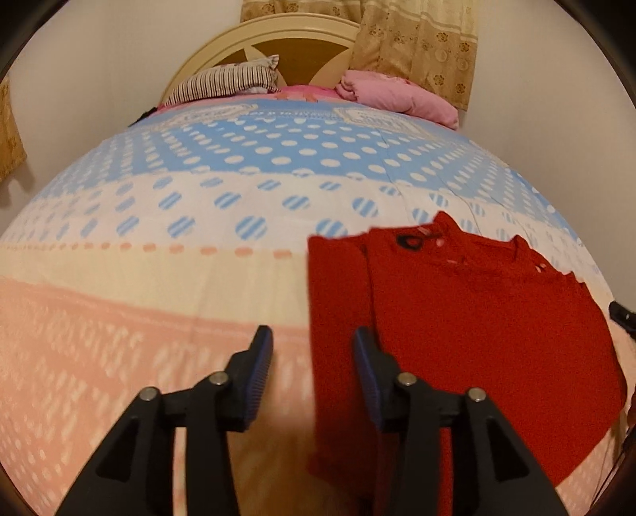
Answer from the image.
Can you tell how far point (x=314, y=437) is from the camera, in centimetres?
11.1 cm
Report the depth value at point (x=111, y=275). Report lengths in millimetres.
169 mm
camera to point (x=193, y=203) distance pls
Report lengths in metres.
0.243 m
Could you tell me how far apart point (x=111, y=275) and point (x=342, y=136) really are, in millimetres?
475 mm
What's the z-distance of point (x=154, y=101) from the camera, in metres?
1.157 m
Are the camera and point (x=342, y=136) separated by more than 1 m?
No
